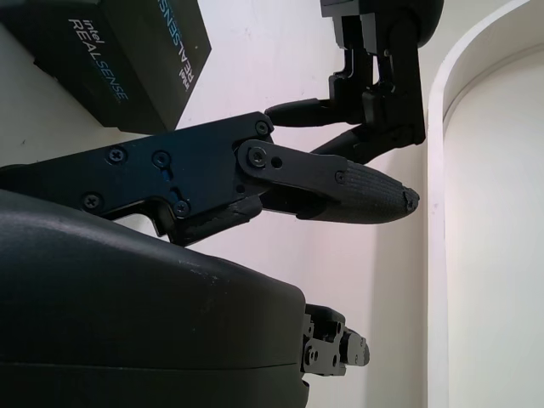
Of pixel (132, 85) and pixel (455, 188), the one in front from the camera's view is pixel (132, 85).
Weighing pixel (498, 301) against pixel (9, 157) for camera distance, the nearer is pixel (9, 157).
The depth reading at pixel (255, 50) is 49.2 cm.
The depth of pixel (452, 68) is 61.1 cm.
